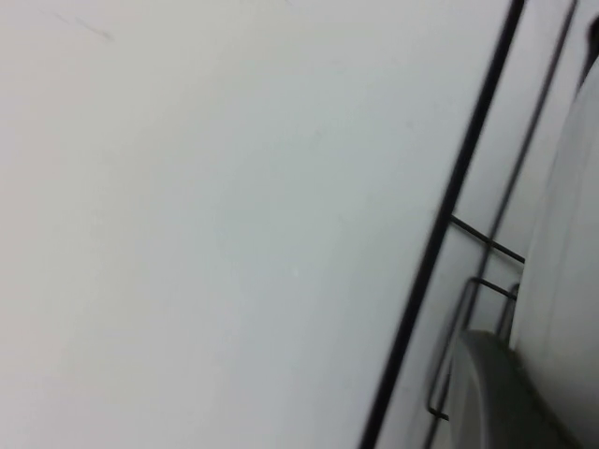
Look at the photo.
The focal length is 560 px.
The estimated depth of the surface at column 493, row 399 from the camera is 0.084 meters.
